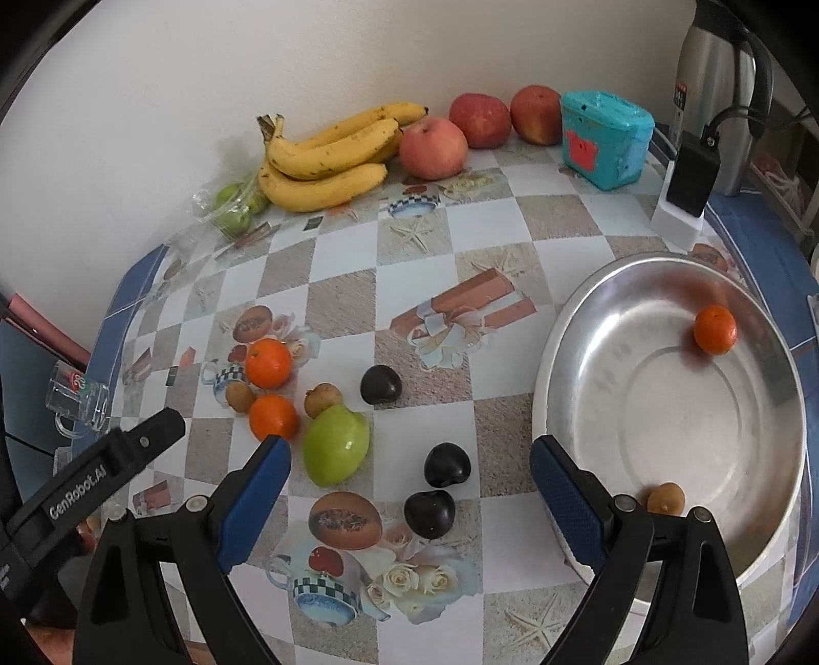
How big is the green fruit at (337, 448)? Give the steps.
True size ≈ 3.9 cm
Edges: (311, 422), (358, 468)
Size in pixels = √((358 − 311)² + (468 − 422)²) = 66 px
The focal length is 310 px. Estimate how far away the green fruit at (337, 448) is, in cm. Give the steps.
Depth = focal length × true size / size in pixels = 310 × 3.9 / 66 = 18.3 cm
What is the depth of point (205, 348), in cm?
28.8
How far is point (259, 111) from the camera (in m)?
0.312
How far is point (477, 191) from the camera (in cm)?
27.1
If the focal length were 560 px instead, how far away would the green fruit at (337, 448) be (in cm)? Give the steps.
Depth = focal length × true size / size in pixels = 560 × 3.9 / 66 = 33.1 cm
